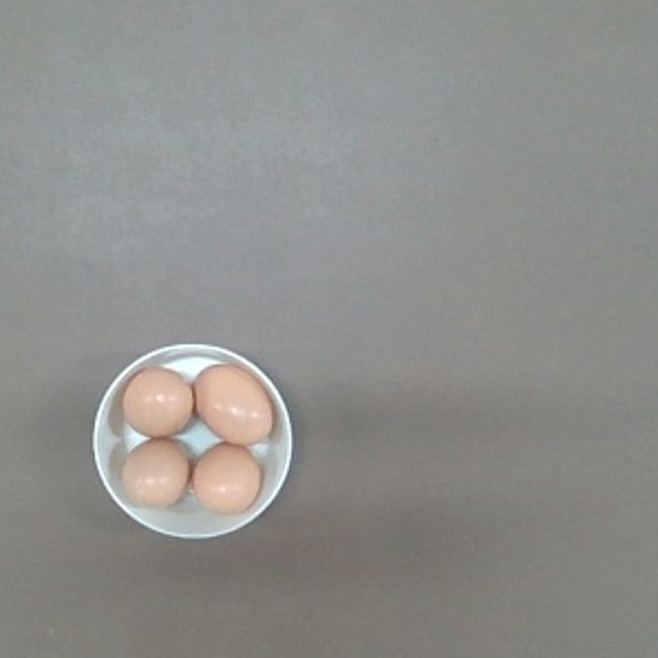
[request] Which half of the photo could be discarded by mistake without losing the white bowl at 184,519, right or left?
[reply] right
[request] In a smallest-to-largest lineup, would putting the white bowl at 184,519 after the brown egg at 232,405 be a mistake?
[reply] no
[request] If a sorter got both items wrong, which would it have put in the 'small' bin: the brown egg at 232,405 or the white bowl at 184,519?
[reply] the white bowl
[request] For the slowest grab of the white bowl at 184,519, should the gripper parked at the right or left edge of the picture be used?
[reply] right
